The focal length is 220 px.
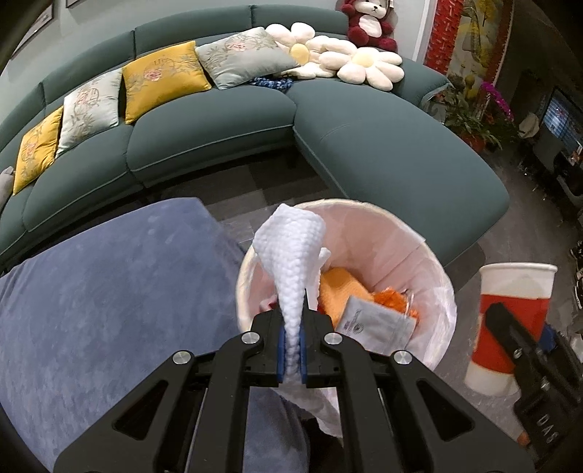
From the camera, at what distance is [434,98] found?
1.289 metres

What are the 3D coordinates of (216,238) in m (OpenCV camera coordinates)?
(-0.122, 0.004, 0.346)

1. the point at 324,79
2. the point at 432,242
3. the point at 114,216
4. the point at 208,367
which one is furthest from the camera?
the point at 324,79

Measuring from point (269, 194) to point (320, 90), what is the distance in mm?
538

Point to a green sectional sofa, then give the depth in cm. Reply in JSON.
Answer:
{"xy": [364, 145], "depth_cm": 60.1}

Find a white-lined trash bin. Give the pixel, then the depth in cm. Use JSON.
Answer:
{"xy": [411, 236], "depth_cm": 26.5}

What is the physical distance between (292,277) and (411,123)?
90.8cm

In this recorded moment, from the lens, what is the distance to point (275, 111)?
30.42 inches

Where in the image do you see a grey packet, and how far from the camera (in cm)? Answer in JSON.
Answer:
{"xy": [375, 323], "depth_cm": 24.1}

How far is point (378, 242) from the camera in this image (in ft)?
1.015

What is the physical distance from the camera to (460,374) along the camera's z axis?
55.7 centimetres

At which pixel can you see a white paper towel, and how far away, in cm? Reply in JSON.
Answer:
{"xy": [291, 254], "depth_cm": 10.0}

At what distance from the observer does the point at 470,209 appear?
50.2 cm

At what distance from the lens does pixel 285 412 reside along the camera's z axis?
0.744 ft

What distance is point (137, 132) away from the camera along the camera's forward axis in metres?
0.660

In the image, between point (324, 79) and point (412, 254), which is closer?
point (412, 254)

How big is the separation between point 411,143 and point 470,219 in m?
0.318

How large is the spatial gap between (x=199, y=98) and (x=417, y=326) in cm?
101.6

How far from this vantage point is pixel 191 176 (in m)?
1.010

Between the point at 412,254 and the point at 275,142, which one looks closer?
the point at 412,254

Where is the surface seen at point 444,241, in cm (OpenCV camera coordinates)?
(36.6, 1.3, 45.0)
